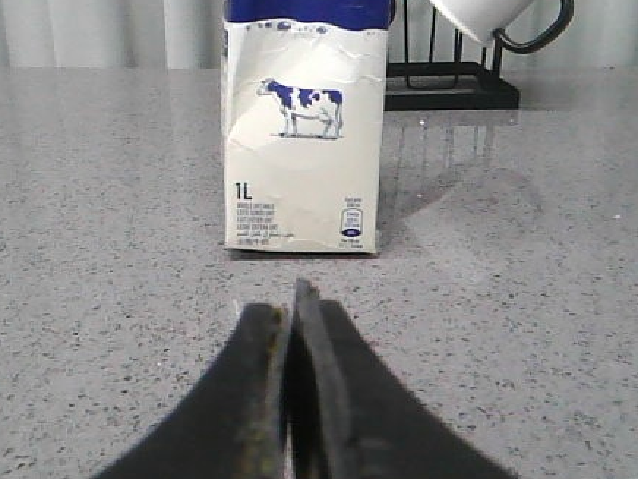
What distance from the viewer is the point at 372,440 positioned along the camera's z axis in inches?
3.01

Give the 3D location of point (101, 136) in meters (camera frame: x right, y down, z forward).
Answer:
(-0.165, -0.078, 0.536)

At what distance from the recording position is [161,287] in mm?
328

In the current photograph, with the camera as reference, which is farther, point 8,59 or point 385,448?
point 8,59

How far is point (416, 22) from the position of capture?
748mm

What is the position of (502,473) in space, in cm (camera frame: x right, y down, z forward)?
(1.8, 2.2, 7.2)

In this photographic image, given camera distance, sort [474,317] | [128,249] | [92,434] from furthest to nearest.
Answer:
[128,249] → [474,317] → [92,434]

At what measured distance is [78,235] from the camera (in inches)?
14.91

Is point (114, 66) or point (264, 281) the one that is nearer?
point (264, 281)

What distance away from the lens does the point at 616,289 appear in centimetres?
33.3

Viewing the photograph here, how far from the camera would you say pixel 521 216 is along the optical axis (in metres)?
0.408

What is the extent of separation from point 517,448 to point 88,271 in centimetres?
20.8

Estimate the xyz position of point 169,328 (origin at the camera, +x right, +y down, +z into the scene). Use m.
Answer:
(-0.062, 0.037, 0.299)

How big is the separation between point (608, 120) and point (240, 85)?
0.376 m

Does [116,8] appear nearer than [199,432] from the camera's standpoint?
No

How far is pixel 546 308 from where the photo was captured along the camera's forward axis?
1.038 ft

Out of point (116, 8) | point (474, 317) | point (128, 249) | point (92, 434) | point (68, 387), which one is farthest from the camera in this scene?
point (116, 8)

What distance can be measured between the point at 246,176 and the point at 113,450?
0.141 meters

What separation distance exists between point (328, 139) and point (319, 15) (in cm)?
5.6

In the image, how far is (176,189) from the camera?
0.438 m

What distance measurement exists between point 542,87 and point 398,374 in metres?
0.493

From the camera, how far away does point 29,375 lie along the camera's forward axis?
269 mm

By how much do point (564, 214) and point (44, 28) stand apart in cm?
58.2
